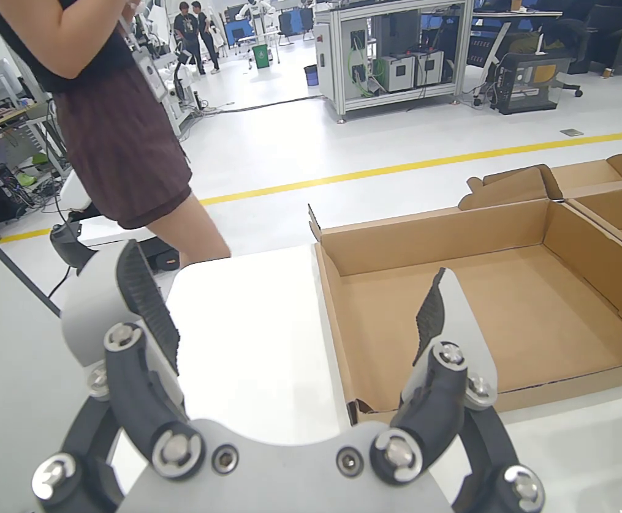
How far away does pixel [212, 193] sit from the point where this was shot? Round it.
~85 in
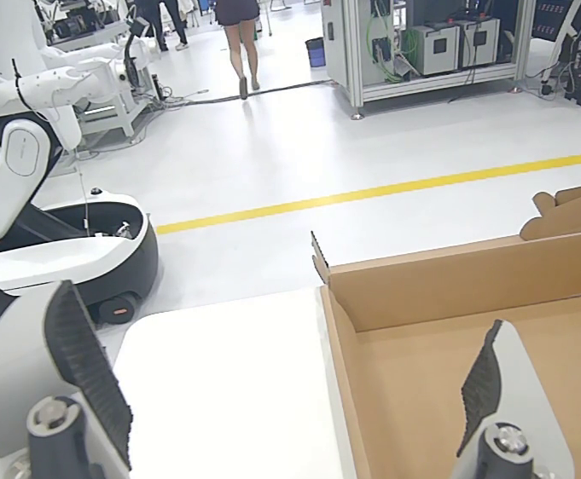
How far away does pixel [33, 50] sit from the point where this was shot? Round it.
~49 in
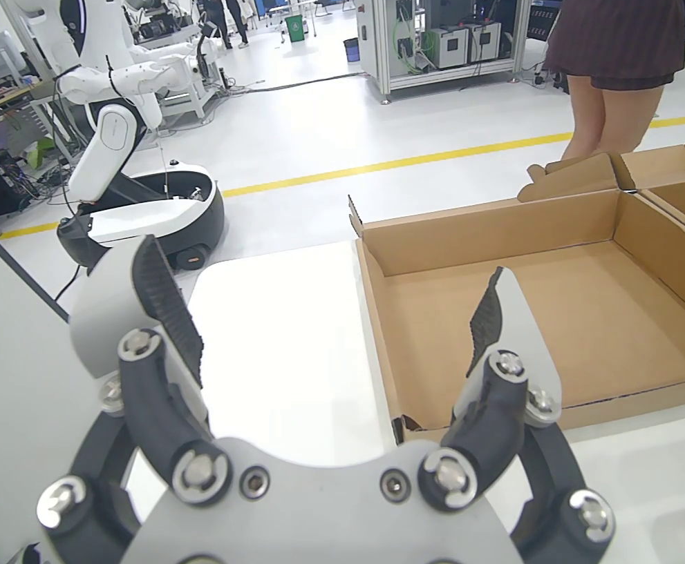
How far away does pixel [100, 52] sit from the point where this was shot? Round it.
~39 in
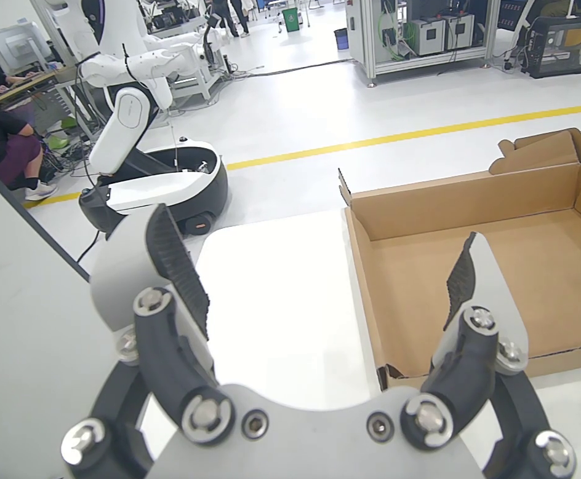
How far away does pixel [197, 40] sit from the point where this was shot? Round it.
~42 in
